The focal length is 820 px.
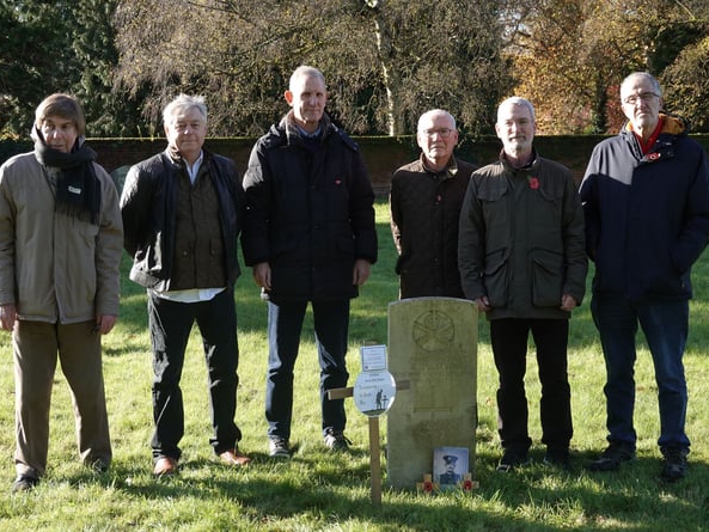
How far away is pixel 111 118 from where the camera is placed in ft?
99.9

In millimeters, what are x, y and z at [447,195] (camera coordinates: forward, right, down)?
(5076, 577, -436)

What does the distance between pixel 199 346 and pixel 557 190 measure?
14.7 ft

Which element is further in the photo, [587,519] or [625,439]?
[625,439]

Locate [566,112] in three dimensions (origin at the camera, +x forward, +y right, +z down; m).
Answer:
(31.94, 8.26, -5.97)

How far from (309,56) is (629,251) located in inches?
688

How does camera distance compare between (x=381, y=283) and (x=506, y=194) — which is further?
(x=381, y=283)

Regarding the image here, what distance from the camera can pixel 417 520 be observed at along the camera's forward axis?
13.8ft

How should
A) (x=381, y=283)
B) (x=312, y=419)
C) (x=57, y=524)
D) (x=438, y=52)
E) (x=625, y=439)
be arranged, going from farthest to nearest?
(x=438, y=52)
(x=381, y=283)
(x=312, y=419)
(x=625, y=439)
(x=57, y=524)

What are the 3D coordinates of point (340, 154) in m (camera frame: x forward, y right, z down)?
(5.15, -0.09, -0.70)

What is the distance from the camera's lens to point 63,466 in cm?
490

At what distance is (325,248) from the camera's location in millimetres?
5086

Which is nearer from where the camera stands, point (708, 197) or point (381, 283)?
point (708, 197)

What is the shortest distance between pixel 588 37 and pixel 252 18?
10601 mm

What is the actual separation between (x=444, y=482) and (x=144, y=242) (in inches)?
87.6

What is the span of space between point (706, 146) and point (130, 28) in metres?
17.2

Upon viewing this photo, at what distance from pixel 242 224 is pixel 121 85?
22928mm

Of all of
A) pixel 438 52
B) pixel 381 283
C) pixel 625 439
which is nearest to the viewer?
pixel 625 439

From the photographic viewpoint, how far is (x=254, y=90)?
22368mm

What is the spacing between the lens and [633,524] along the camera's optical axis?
13.5 ft

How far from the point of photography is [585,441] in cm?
541

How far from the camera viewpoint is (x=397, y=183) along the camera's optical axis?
5.21 m

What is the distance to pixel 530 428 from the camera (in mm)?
5708
